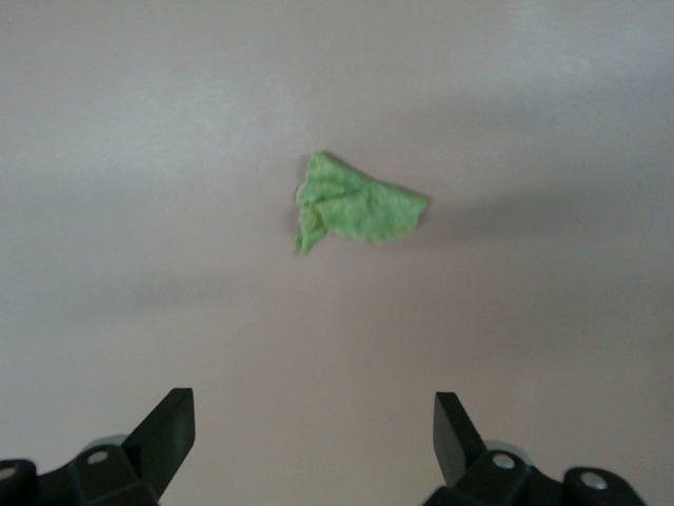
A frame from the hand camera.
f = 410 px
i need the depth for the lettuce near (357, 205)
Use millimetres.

375 mm

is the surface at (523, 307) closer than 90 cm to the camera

yes

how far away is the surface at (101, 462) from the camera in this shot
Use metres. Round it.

0.10 m

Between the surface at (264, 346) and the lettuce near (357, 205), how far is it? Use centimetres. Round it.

18 cm

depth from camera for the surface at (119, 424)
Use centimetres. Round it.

47 cm

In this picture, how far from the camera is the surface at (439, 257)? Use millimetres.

399 mm

